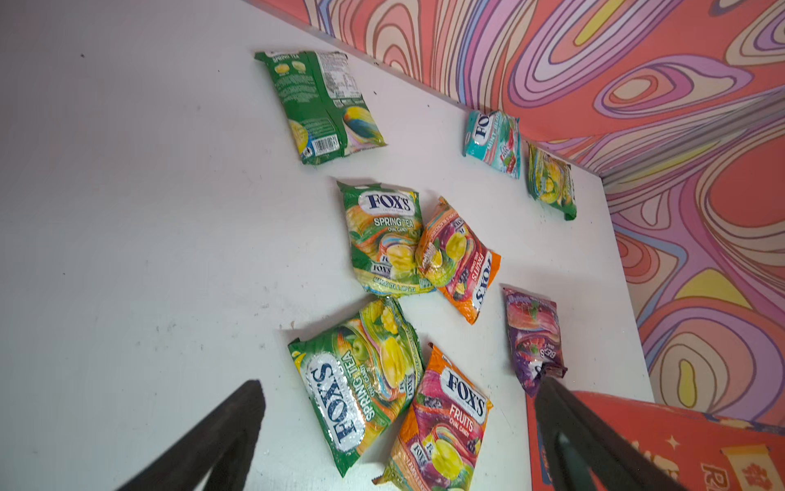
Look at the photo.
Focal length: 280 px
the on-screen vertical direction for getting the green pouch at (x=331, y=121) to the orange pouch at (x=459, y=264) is down
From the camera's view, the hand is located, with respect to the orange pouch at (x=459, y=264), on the left.
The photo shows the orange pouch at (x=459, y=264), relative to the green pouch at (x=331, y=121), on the right.
